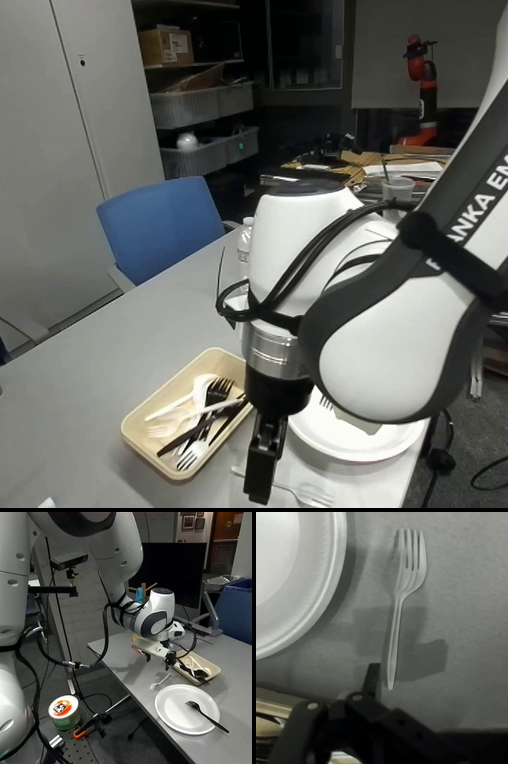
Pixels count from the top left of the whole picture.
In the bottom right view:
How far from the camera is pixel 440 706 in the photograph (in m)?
0.274

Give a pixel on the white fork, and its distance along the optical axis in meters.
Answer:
(397,606), 0.222 meters

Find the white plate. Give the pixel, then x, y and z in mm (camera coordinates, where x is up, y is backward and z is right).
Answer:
[321, 584], at (38, -185, -42)

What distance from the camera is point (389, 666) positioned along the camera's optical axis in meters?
0.249

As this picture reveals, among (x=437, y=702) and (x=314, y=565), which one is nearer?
(x=314, y=565)

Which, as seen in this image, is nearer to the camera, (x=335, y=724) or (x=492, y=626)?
(x=335, y=724)

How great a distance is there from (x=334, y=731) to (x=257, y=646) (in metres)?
0.124

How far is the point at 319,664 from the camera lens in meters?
0.247

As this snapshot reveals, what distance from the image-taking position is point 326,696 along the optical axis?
0.264 metres

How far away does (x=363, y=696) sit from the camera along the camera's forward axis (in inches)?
4.60

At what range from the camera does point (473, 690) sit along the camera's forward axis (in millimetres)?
265

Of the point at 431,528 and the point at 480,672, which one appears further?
the point at 480,672

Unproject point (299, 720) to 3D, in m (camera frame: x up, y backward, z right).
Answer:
(-0.032, -0.102, -0.032)

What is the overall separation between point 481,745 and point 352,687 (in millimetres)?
185

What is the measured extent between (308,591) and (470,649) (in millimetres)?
155

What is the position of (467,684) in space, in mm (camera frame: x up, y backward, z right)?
(-49, -262, 89)

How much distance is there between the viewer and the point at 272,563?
20.2 centimetres

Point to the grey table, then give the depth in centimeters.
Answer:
[475, 599], 22.1 centimeters

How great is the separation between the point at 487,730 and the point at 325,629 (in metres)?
0.216

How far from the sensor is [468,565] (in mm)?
209
